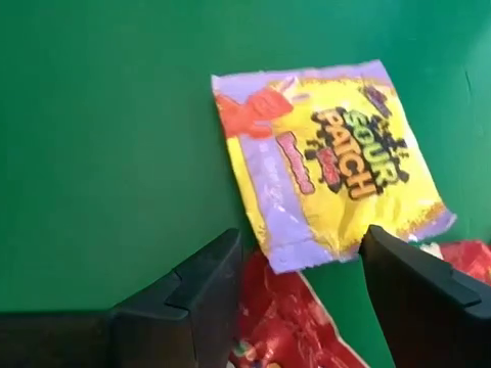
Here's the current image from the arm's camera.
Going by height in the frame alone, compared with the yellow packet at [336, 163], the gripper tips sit lower.
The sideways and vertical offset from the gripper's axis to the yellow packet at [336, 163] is 0.4in to the right and 0.8in up.
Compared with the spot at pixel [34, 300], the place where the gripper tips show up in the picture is higher.
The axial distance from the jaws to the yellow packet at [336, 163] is 0.8in.
